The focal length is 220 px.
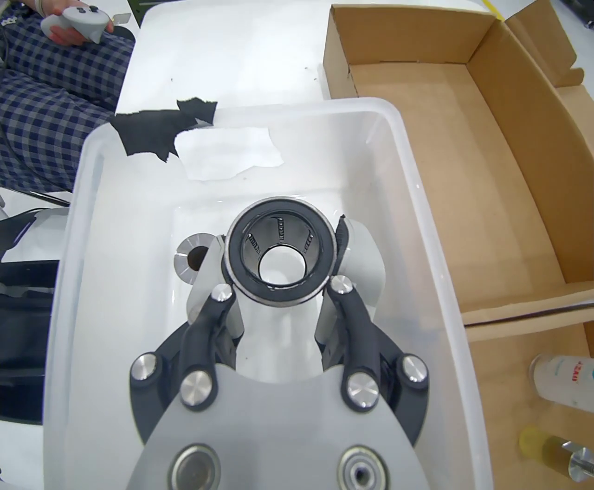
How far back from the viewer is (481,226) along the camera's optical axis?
210 millimetres

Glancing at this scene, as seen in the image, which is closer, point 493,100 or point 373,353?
point 373,353

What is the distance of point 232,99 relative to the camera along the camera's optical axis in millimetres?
266

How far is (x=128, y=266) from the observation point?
0.542 feet

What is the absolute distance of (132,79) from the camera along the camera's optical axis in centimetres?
28.1

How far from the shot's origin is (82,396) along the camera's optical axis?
10.9cm

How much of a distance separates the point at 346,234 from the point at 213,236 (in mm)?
98

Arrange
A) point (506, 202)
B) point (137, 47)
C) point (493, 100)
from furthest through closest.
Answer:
1. point (137, 47)
2. point (493, 100)
3. point (506, 202)

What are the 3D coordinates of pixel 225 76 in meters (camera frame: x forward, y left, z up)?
(0.279, 0.082, 0.206)

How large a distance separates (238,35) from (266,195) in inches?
10.42

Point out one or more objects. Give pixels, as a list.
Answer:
- steel bearing sleeve (280, 231)
- clear bin (418, 194)

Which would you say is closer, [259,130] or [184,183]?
[259,130]

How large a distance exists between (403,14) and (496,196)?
0.23 m

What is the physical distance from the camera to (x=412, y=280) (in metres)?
0.12

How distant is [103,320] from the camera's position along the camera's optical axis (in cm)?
13.3

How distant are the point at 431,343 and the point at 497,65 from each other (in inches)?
13.57

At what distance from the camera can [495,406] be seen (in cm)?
16.2

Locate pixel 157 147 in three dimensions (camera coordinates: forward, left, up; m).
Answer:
(0.147, 0.089, 0.060)
